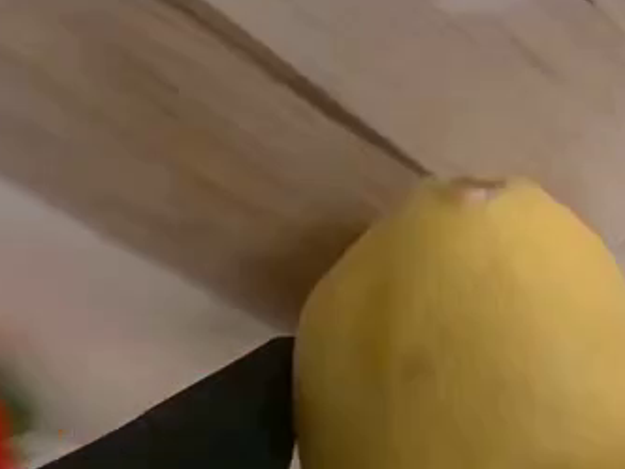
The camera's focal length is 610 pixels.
How far back from the lens is the point at (112, 174)? I need it in m. Tell me briefly.
The point at (112, 174) sits about 0.11 m away.
Which is nearer in depth, the point at (558, 323) or the point at (322, 80)? Tell me briefly.
The point at (558, 323) is nearer.
How far away does the loose yellow lemon at (475, 387) sit from the point where this was shot? I need it in m. Tell me briefly.
It's 0.07 m away.
i need the depth for the point at (411, 144)
I need it in m. Tell me briefly.
It's about 0.11 m away.
What's the depth of the point at (309, 194) in this frame? I need it in m. Tell me briefly.
Its depth is about 0.11 m.
